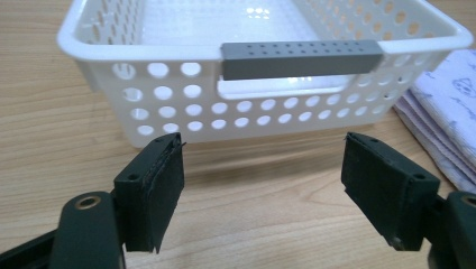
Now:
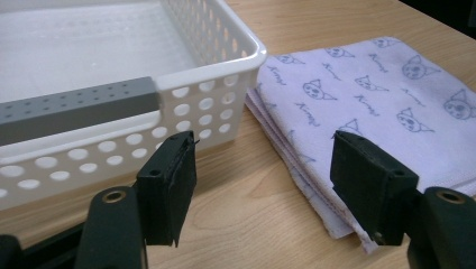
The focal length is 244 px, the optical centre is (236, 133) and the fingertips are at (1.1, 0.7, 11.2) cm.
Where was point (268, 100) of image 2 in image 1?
[422, 89]
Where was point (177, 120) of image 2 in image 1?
[353, 91]
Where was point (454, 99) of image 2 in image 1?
out of view
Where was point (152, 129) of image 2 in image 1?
[331, 94]
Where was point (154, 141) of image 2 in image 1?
[322, 108]
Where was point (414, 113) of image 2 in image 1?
out of view
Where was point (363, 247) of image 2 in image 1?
out of view
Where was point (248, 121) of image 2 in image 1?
[389, 108]
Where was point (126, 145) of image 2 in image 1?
[303, 105]
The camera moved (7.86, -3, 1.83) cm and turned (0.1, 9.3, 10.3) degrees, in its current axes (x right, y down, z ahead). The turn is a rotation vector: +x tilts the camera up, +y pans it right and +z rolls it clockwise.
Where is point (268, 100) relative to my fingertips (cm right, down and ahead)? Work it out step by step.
Match in image 1: (422, 89)
Lens distortion: small
With the camera's turn undone = (422, 89) rotated by (-0.1, -9.3, -10.3) degrees = (357, 68)
Disparity in x = 357 - 268 = 89 px
Pixels from centre = 357 - 236 = 121 px
Depth = (focal length · move right - pixels from centre · move ahead) / disparity = (244 · 7.86 - 121 · 1.83) / 89 = (1917.84 - 221.43) / 89 = 1696.41 / 89 = 19.1 cm
Right of the camera = (x - centre x) · depth / focal length = (268 - 236) · 19.1 / 244 = 2.5 cm
Down from the camera = (y - centre y) · depth / focal length = (100 - 133) · 19.1 / 244 = -2.6 cm
Offset = (right, down, depth) - fingertips = (2.5, -2.6, 19.1) - (1.1, 0.7, 11.2) = (1.4, -3.3, 7.9) cm
Between the fingers? no
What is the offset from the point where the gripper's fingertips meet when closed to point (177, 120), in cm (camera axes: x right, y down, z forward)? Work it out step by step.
Match in image 1: (353, 91)
Lens distortion: small
With the camera's turn undone = (353, 91) rotated by (-0.1, -9.3, -10.3) degrees = (299, 78)
Disparity in x = 299 - 177 = 122 px
Pixels from centre = 299 - 236 = 63 px
Depth = (focal length · move right - pixels from centre · move ahead) / disparity = (244 · 7.86 - 63 · 1.83) / 122 = (1917.84 - 115.29) / 122 = 1802.55 / 122 = 14.8 cm
Right of the camera = (x - centre x) · depth / focal length = (177 - 236) · 14.8 / 244 = -3.6 cm
Down from the camera = (y - centre y) · depth / focal length = (120 - 133) · 14.8 / 244 = -0.8 cm
Offset = (right, down, depth) - fingertips = (-3.6, -0.8, 14.8) - (1.1, 0.7, 11.2) = (-4.7, -1.5, 3.6) cm
Between the fingers? no
